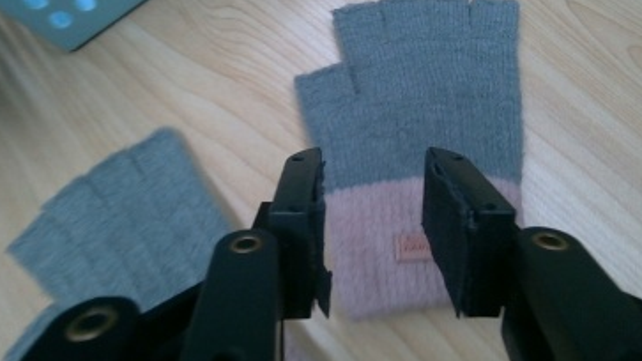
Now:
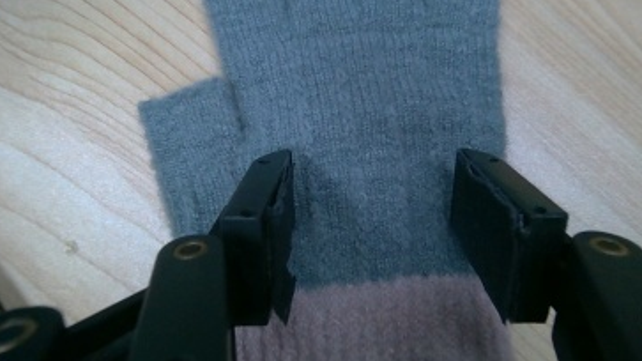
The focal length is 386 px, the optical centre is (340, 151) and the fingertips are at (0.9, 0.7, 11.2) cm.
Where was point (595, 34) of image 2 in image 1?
[583, 47]
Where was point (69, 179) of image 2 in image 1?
[245, 121]
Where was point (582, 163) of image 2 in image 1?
[574, 125]
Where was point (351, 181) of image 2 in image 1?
[425, 120]
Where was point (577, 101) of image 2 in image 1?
[570, 87]
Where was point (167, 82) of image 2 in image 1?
[306, 67]
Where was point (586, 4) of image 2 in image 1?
[577, 29]
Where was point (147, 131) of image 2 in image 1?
[298, 93]
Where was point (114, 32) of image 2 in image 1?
[275, 39]
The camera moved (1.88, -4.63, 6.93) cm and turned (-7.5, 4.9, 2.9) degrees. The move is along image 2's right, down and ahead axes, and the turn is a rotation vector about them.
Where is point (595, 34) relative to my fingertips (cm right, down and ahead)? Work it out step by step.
Match in image 1: (583, 47)
Lens distortion: small
Corrected for the turn = (583, 47) rotated by (7.5, -4.9, -2.9) degrees = (542, -14)
Disparity in x = 542 − 595 = -53 px
Pixels from centre = 542 − 340 = 202 px
Depth = (focal length × move right − pixels from centre × move ahead) ÷ disparity = (386 × 1.88 − 202 × 6.93) ÷ (-53) = (725.68 − 1399.86) ÷ (-53) = -674.18 ÷ (-53) = 12.7 cm
Right of the camera = (x − centre x) × depth ÷ focal length = (595 − 340) × 12.7 ÷ 386 = 8.4 cm
Down from the camera = (y − centre y) × depth ÷ focal length = (34 − 151) × 12.7 ÷ 386 = -3.8 cm
From the fingertips = (right, down, depth) − fingertips = (8.4, -3.8, 12.7) − (0.9, 0.7, 11.2) = (7.5, -4.5, 1.5) cm
Between the fingers? no
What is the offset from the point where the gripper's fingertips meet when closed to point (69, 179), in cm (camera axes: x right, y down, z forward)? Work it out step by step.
Match in image 1: (245, 121)
Lens distortion: small
Corrected for the turn = (245, 121) rotated by (7.5, -4.9, -2.9) degrees = (204, 74)
Disparity in x = 204 − 69 = 135 px
Pixels from centre = 204 − 340 = -136 px
Depth = (focal length × move right − pixels from centre × move ahead) ÷ disparity = (386 × 1.88 − (-136) × 6.93) ÷ 135 = (725.68 − (-942.48)) ÷ 135 = 1668.16 ÷ 135 = 12.4 cm
Right of the camera = (x − centre x) × depth ÷ focal length = (69 − 340) × 12.4 ÷ 386 = -8.7 cm
Down from the camera = (y − centre y) × depth ÷ focal length = (179 − 151) × 12.4 ÷ 386 = 0.9 cm
From the fingertips = (right, down, depth) − fingertips = (-8.7, 0.9, 12.4) − (0.9, 0.7, 11.2) = (-9.6, 0.2, 1.2) cm
Between the fingers? no
